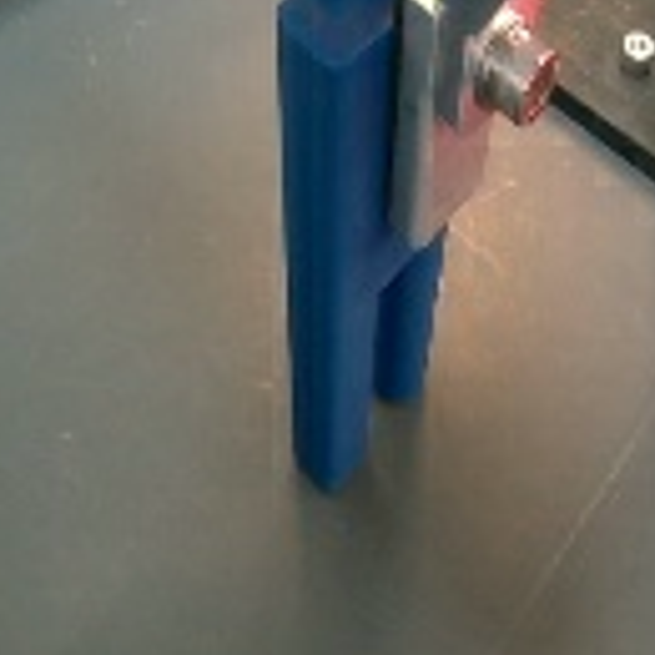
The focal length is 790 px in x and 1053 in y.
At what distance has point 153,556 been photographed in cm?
19.1

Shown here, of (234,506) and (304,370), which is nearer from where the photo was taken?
(304,370)

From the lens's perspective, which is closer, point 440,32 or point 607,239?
point 440,32

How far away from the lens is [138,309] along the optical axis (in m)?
0.224

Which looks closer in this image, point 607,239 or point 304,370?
point 304,370

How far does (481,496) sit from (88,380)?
0.349ft

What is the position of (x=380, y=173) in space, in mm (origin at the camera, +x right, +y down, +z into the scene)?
(10, -21, 142)

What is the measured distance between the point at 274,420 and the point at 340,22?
0.099 m

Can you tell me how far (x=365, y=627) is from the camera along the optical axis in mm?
181

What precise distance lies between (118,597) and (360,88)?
11.2 centimetres

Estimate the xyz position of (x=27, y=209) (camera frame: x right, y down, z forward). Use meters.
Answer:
(-0.092, -0.027, 0.243)

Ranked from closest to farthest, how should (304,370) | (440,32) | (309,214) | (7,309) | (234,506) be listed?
1. (440,32)
2. (309,214)
3. (304,370)
4. (234,506)
5. (7,309)

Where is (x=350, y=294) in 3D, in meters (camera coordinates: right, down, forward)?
(0.005, -0.005, 0.156)

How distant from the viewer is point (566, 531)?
18.9 cm

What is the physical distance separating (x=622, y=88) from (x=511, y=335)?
7.9 cm

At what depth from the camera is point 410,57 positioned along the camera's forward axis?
12.4 centimetres

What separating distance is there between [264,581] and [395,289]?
60 mm

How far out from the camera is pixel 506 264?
22.5 centimetres

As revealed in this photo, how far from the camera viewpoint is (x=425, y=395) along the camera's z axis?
207 millimetres

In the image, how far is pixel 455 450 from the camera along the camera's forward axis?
0.200 m

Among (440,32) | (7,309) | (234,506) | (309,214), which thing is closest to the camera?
(440,32)

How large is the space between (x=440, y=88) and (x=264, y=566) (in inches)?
4.04

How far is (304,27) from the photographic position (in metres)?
0.123
